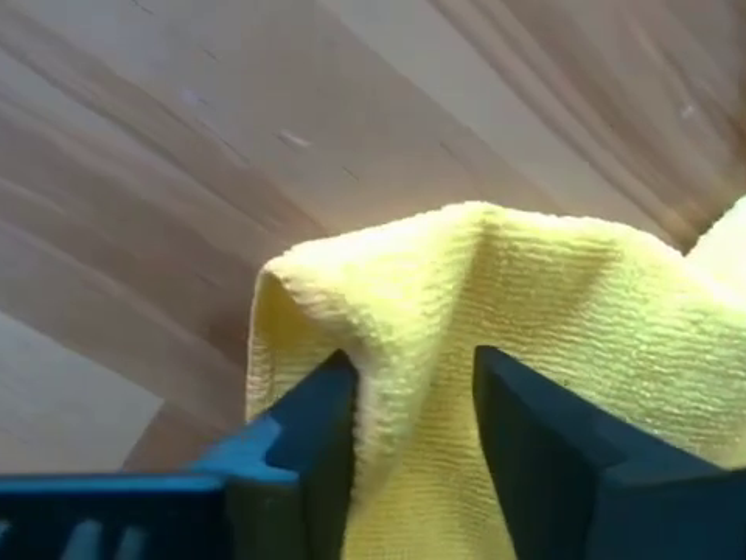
- How far is the yellow towel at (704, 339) laterally from where the fingertips are, in inches? Return JSON. Positive means right.
- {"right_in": 2.6}
